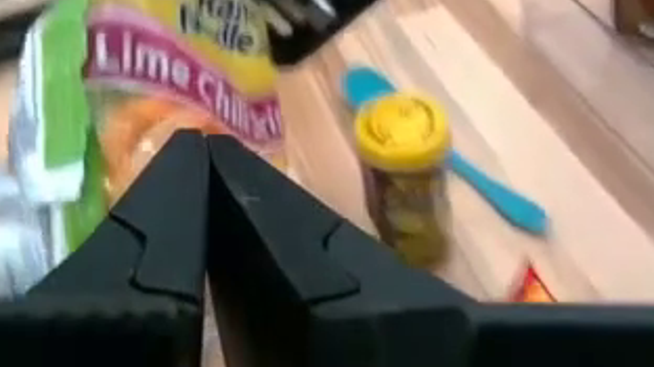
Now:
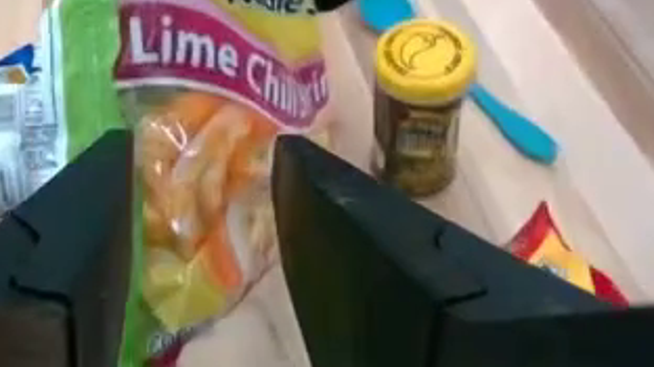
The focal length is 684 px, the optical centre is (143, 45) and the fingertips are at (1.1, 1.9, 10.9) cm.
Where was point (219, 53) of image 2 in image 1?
[172, 67]
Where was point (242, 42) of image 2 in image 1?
[193, 63]
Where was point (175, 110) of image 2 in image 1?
[133, 106]
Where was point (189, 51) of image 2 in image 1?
[146, 62]
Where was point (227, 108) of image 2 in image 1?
[180, 112]
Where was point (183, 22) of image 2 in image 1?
[141, 39]
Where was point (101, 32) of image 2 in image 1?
[72, 46]
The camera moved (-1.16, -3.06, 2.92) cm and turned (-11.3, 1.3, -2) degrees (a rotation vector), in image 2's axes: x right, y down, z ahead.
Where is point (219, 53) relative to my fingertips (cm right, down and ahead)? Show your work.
In image 1: (172, 67)
Lens distortion: small
With the camera's turn undone = (172, 67) rotated by (11.3, -1.3, 2) degrees = (158, -68)
Shift in y = -68 - 53 = -121 px
Pixels from centre = -68 - 45 = -113 px
Depth = (focal length × move down - pixels from centre × move ahead) / shift = (684 × (-3.06) - (-113) × 2.92) / (-121) = (-2093.04 - (-329.96)) / (-121) = -1763.08 / (-121) = 14.6 cm
Right of the camera = (x - centre x) × depth / focal length = (219 - 143) × 14.6 / 684 = 1.6 cm
Down from the camera = (y - centre y) × depth / focal length = (53 - 45) × 14.6 / 684 = 0.2 cm
From the fingertips = (right, down, depth) - fingertips = (1.6, 0.2, 14.6) - (1.1, 1.9, 10.9) = (0.5, -1.7, 3.7) cm
Between the fingers? no
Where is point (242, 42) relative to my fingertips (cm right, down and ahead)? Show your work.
In image 1: (193, 63)
Lens distortion: small
With the camera's turn undone = (193, 63) rotated by (11.3, -1.3, 2) degrees = (180, -71)
Shift in y = -71 - 42 = -113 px
Pixels from centre = -71 - 45 = -116 px
Depth = (focal length × move down - pixels from centre × move ahead) / shift = (684 × (-3.06) - (-116) × 2.92) / (-113) = (-2093.04 - (-338.72)) / (-113) = -1754.32 / (-113) = 15.5 cm
Right of the camera = (x - centre x) × depth / focal length = (242 - 143) × 15.5 / 684 = 2.2 cm
Down from the camera = (y - centre y) × depth / focal length = (42 - 45) × 15.5 / 684 = -0.1 cm
From the fingertips = (right, down, depth) - fingertips = (2.2, -0.1, 15.5) - (1.1, 1.9, 10.9) = (1.1, -2.0, 4.6) cm
Between the fingers? no
